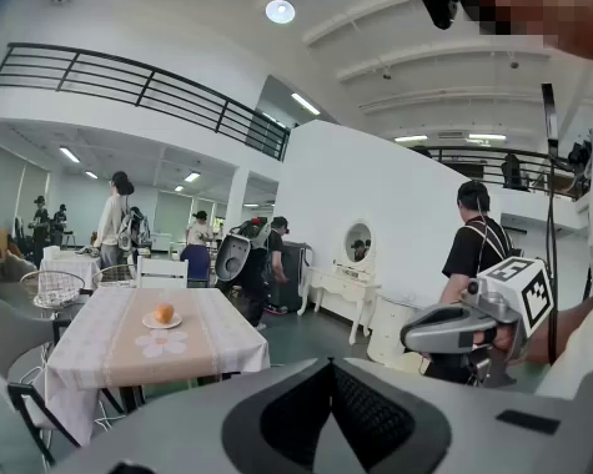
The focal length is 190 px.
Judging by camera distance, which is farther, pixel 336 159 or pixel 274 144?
pixel 274 144

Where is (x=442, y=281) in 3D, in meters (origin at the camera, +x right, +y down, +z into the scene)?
(1.690, 0.477, 1.738)

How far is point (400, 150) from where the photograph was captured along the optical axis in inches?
94.47

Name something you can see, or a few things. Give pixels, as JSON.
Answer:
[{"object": "plate", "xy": [154, 324]}]

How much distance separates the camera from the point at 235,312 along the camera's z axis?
86.6cm

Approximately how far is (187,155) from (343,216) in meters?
3.433

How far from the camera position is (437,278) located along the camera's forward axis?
70.30 inches

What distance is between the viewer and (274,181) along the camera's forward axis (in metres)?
4.381

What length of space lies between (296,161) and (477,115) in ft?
18.921

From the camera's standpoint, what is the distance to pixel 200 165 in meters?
4.439

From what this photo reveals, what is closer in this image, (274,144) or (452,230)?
(452,230)

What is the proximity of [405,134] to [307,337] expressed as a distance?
24.741ft

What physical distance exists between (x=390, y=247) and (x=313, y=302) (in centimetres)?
160.2

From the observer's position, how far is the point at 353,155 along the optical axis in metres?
2.990

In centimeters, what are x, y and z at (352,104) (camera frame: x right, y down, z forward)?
(172.5, -464.6, 575.2)

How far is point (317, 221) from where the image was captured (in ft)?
10.831

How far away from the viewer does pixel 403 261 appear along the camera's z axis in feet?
6.983

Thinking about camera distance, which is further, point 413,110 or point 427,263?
point 413,110
